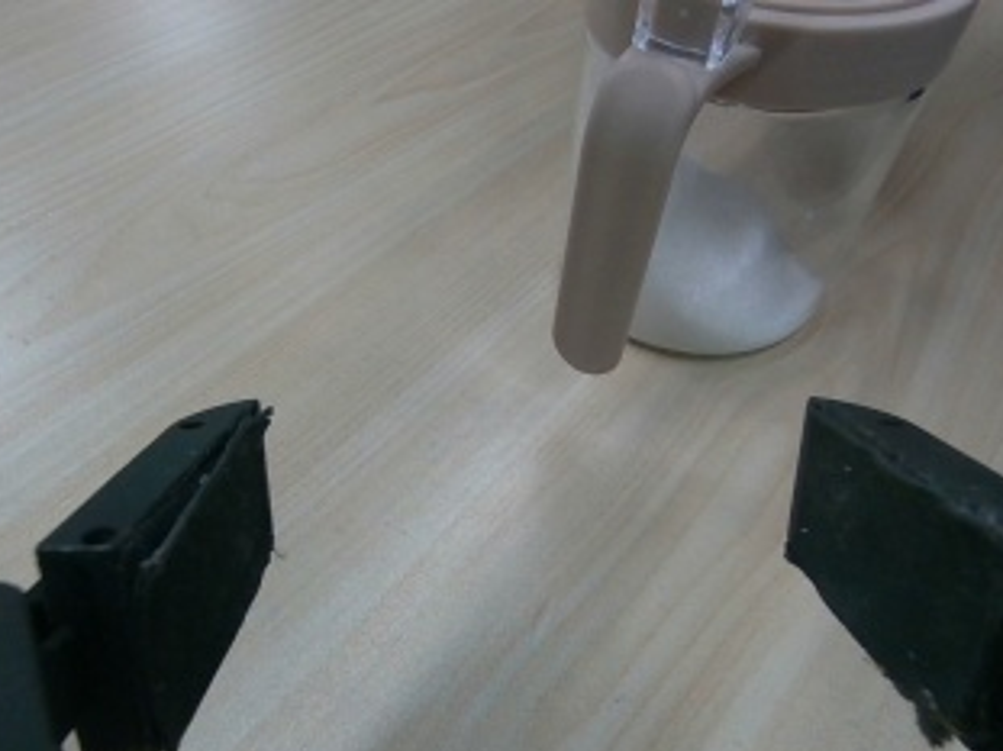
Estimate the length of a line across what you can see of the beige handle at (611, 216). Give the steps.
True size: about 6.3 cm
Endpoints: (555, 340), (682, 62)
Size in the image = sqrt((682 - 555)^2 + (340 - 62)^2) = 306 px
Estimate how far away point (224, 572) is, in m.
0.082
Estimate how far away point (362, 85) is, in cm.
29.3
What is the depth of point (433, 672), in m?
0.145
